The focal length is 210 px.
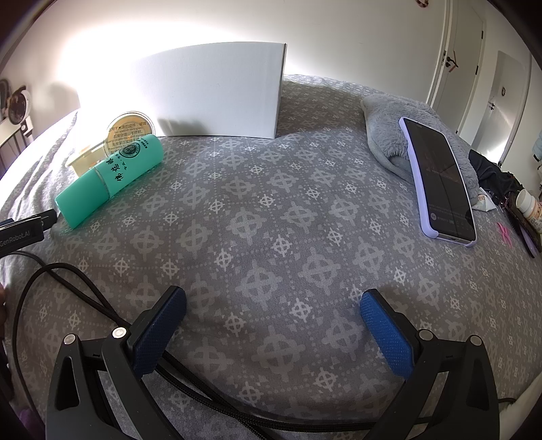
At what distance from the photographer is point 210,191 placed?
6.26 inches

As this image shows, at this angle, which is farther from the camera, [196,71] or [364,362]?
[196,71]

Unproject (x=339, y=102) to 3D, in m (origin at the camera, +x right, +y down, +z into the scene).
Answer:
(0.140, -0.257, 0.354)

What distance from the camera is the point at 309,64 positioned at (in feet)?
3.085

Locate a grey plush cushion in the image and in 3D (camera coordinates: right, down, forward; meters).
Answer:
(390, 129), at (0.142, -0.119, 0.199)

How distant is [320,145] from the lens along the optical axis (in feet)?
0.715

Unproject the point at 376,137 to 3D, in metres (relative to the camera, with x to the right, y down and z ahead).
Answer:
(0.123, -0.106, 0.205)

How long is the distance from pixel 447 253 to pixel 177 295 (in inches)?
8.09

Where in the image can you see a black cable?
(68, 281)

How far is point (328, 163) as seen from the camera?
0.193 m

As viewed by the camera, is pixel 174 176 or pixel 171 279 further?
pixel 174 176

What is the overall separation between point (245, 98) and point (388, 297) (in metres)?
0.218

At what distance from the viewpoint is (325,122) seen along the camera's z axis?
26.6 cm

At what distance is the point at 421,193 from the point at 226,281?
0.184m

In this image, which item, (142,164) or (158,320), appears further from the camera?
(142,164)

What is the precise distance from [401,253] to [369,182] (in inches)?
3.05

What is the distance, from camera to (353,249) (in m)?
0.131

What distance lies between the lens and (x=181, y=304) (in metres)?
0.095

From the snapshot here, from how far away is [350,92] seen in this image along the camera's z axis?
0.432 meters
